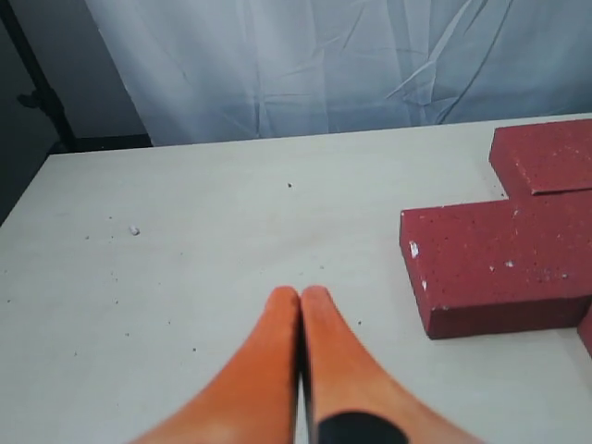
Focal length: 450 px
In camera coordinates, point (292,349) has a depth of 3.4 in.
Point (449,133) and point (512,293) differ in depth, and the closer of them is point (512,293).
The range from the camera to point (129,325) is 18.0 in.
Depth-wise, of point (363,382) and point (222,253), the nearer is point (363,382).
